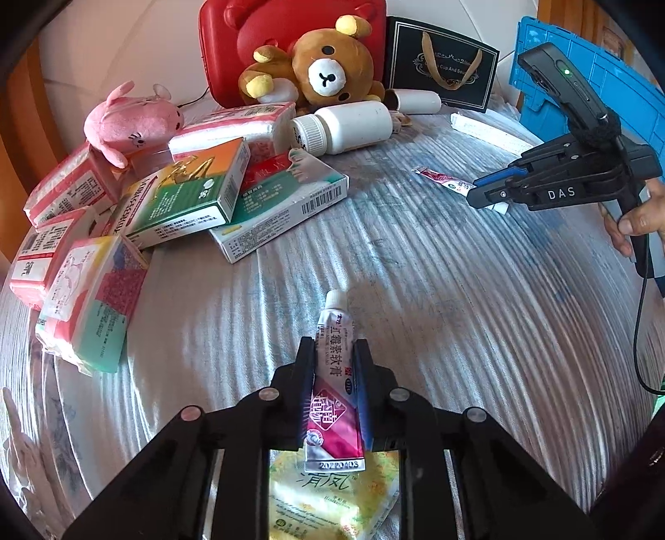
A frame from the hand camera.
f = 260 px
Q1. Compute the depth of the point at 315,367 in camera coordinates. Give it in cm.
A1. 10.9 cm

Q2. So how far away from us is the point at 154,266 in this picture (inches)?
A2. 6.1 in

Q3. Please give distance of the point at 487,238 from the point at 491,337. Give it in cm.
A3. 9.0 cm

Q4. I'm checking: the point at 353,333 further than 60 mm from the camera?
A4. Yes

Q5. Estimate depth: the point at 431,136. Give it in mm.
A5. 289 mm

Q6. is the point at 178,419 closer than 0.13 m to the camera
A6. Yes

